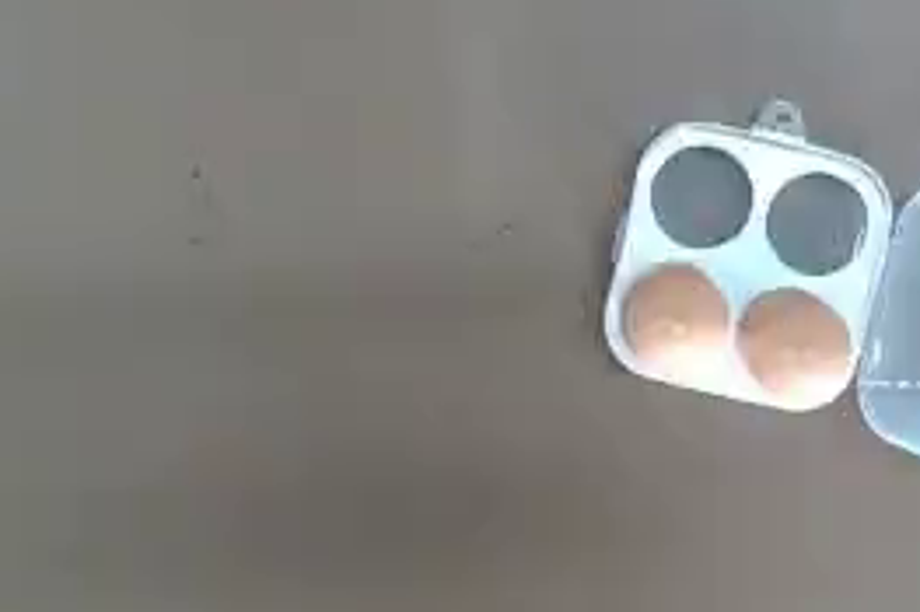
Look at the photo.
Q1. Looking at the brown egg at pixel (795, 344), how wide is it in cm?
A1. 4.8 centimetres

